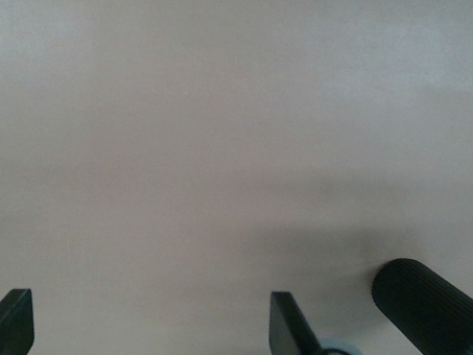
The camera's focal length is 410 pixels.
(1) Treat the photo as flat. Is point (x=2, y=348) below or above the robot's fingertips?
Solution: below
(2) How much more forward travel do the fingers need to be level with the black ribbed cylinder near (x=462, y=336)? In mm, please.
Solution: 259 mm
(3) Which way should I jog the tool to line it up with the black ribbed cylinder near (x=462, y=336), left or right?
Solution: right
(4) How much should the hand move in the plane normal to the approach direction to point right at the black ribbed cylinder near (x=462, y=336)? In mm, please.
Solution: 324 mm right, 176 mm down
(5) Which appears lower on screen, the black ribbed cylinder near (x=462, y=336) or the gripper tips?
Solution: the black ribbed cylinder near (x=462, y=336)
